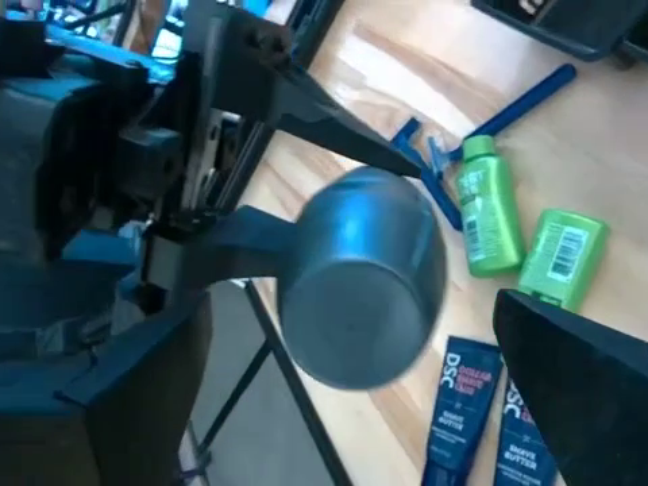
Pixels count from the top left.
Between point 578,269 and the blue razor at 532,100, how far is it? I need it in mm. roughly 128 millimeters
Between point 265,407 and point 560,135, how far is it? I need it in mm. roughly 384 millimeters
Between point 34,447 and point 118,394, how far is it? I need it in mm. roughly 16 millimeters
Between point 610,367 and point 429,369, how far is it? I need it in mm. roughly 275 millimeters
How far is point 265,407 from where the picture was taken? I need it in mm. roughly 480 millimeters
